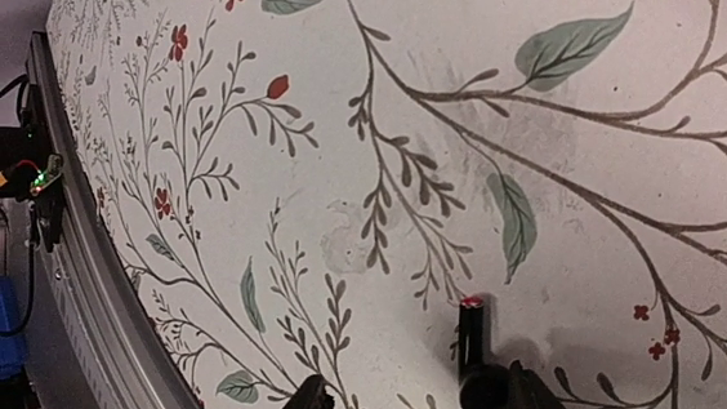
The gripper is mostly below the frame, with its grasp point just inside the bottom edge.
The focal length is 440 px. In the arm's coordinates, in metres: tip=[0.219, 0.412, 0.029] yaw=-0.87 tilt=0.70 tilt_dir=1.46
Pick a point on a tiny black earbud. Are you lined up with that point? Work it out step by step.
Tiny black earbud: pixel (482, 396)
Going straight down, the gripper lands at: (454, 365)
Error right in the picture: about 0.012 m
Error up in the picture: about -0.003 m
Picture right, in the arm's axes = (cos(yaw), sin(yaw)) = (cos(-0.87), sin(-0.87)) = (0.645, -0.764)
Picture up, in the arm's axes = (-sin(yaw), cos(yaw)) = (0.764, 0.645)
Move = error right * picture right + error up * picture up = 0.012 * (0.645, -0.764) + (-0.003) * (0.764, 0.645) = (0.005, -0.011) m
Target = tip + move = (0.219, 0.412) + (0.005, -0.011) = (0.224, 0.401) m
Length of the move = sqrt(0.005^2 + (-0.011)^2) = 0.012 m
Lined up (within 0.02 m)? 0.012 < 0.02, so yes
